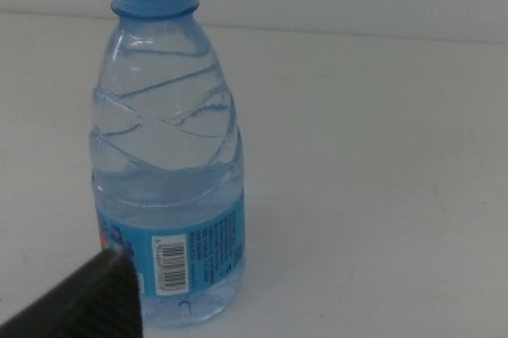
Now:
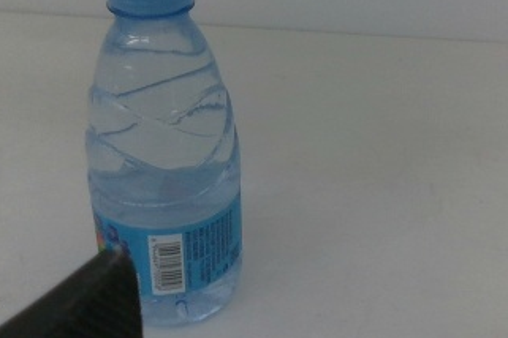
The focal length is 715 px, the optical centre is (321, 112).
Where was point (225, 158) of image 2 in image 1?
[228, 159]
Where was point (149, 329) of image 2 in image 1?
[151, 329]
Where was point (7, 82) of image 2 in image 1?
[10, 83]
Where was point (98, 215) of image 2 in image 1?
[102, 216]
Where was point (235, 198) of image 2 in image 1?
[238, 199]
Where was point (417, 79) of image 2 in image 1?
[419, 80]
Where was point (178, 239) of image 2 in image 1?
[181, 240]
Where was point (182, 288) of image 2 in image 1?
[186, 288]
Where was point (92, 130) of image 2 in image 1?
[96, 130]
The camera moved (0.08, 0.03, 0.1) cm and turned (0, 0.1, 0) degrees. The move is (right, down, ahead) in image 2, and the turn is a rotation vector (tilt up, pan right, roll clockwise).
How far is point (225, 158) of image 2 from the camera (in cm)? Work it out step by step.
Same point in image 1: (228, 159)
Lens distortion: small
Corrected for the turn = (228, 159) rotated by (0, -0.1, 0) degrees = (227, 159)
Parallax in x = 227 - 225 = 2 px, too small to triangulate
Depth by eye ≈ 31.0 cm
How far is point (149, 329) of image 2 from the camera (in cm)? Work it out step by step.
Same point in image 1: (151, 329)
Lens distortion: small
Corrected for the turn = (151, 329) rotated by (0, -0.1, 0) degrees = (150, 329)
Parallax in x = 150 - 149 = 1 px, too small to triangulate
Depth by eye ≈ 33.4 cm
